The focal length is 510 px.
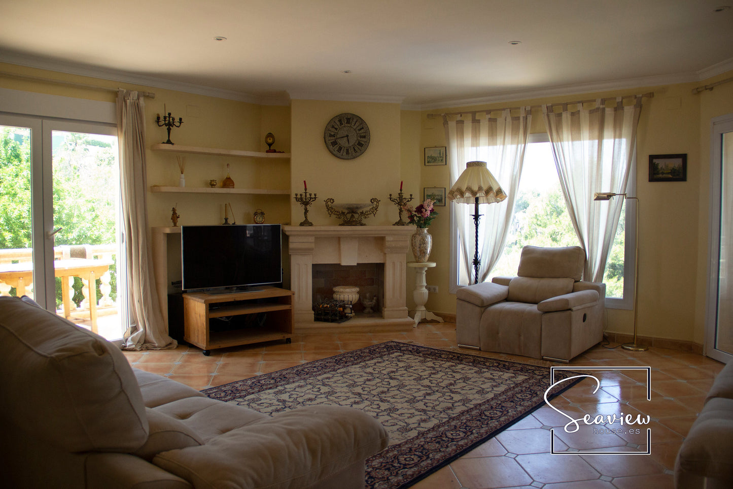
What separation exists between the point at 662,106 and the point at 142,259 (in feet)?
17.1

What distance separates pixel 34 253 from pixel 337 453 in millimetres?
3886

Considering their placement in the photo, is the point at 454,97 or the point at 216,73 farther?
the point at 454,97

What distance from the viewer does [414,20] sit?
11.4 feet

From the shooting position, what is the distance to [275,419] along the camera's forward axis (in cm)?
171

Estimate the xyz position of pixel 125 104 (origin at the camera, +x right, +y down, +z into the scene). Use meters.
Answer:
(-2.26, -1.31, 4.78)

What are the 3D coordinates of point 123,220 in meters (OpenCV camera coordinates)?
(-2.31, -0.23, 4.83)

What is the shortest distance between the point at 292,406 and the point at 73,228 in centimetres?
280

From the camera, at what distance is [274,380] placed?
383cm

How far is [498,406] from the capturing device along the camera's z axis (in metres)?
3.26

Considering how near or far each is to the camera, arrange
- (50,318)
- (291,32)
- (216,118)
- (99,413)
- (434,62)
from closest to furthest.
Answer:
(99,413), (50,318), (291,32), (434,62), (216,118)

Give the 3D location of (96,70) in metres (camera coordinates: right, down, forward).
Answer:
(-2.46, -1.58, 4.64)

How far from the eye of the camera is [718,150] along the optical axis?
4523mm

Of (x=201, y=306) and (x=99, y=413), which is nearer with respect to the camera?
(x=99, y=413)

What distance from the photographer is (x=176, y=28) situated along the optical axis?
3.65 meters

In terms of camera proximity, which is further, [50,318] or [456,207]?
[456,207]

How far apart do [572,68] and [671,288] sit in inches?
91.3

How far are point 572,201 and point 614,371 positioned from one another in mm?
1944

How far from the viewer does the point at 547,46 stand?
4.04m

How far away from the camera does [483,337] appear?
4598mm

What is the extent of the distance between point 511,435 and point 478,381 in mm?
937

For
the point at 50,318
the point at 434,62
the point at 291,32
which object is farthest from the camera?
the point at 434,62

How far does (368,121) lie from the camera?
5777 millimetres
